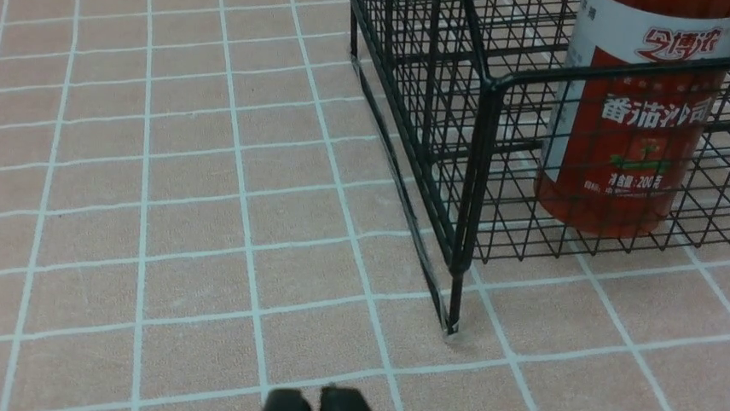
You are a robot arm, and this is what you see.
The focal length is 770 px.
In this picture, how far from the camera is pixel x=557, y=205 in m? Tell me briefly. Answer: The camera is separated from pixel x=557, y=205 by 0.348m.
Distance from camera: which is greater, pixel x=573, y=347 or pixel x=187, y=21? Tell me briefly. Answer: Out of pixel x=573, y=347 and pixel x=187, y=21, the one further from the camera is pixel x=187, y=21.
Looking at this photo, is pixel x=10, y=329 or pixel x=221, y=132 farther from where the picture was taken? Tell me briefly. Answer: In this photo, of pixel x=10, y=329 and pixel x=221, y=132, the more distant one is pixel x=221, y=132.
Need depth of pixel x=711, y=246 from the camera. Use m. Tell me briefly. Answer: Relative to the camera, pixel x=711, y=246 sits at a depth of 0.368m.
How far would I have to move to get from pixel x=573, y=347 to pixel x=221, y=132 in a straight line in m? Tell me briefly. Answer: A straight line from pixel x=573, y=347 to pixel x=221, y=132 would be 0.216m long.
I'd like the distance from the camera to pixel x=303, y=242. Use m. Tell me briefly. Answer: Along the camera's viewing axis, pixel x=303, y=242 is 0.356m out.
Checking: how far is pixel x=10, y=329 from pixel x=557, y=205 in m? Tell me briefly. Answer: In the real scene, pixel x=10, y=329 and pixel x=557, y=205 are separated by 0.239m, point to point.
